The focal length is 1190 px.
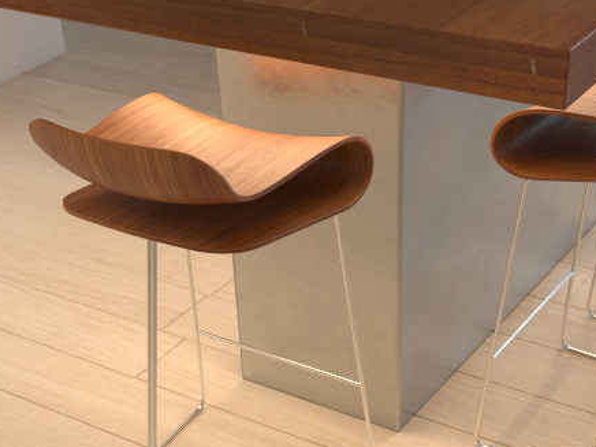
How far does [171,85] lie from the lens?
399cm

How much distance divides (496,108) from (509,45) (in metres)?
0.86

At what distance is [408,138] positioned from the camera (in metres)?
2.03

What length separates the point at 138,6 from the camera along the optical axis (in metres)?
1.76

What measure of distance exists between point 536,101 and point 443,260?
2.72ft

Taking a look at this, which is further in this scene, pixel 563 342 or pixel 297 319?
pixel 563 342

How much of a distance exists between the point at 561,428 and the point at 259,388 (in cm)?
61

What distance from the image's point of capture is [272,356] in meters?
2.19

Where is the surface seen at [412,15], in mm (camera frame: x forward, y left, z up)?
(1559, -142, 254)

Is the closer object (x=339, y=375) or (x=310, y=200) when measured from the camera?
(x=310, y=200)

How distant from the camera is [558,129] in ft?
6.75

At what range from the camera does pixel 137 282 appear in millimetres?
2858

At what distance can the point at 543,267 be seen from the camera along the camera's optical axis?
276 cm

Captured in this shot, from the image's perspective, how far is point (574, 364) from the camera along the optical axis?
8.10 feet

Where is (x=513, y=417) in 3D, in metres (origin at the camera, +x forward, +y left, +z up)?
(2.31, -0.42, -0.38)

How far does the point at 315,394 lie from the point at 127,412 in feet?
1.25

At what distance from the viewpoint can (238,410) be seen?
2.37 meters

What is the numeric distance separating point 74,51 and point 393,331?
8.14 ft

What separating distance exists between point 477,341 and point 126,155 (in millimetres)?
1131

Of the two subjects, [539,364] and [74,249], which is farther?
[74,249]

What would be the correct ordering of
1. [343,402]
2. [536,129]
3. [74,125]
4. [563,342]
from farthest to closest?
[74,125], [563,342], [343,402], [536,129]

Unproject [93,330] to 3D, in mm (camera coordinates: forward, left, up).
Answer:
(2673, 460, -239)

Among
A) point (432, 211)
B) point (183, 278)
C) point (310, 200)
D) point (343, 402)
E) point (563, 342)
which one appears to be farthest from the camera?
point (183, 278)
